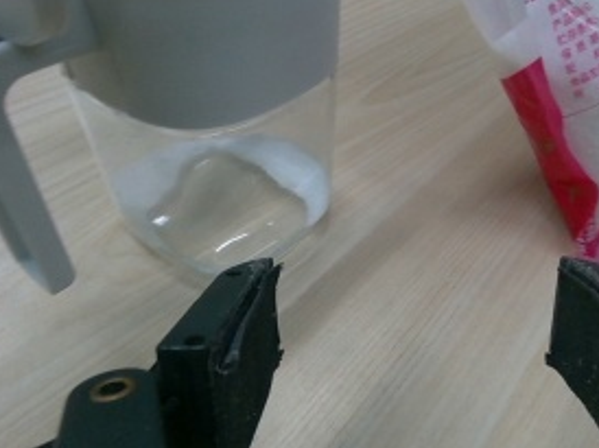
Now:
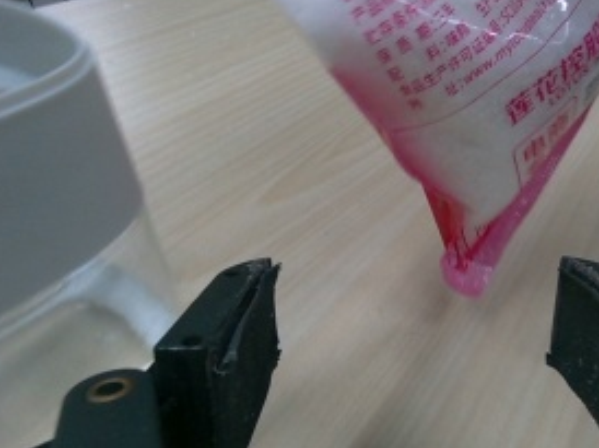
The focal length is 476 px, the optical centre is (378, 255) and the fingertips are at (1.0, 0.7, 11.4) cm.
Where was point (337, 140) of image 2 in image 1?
[428, 56]
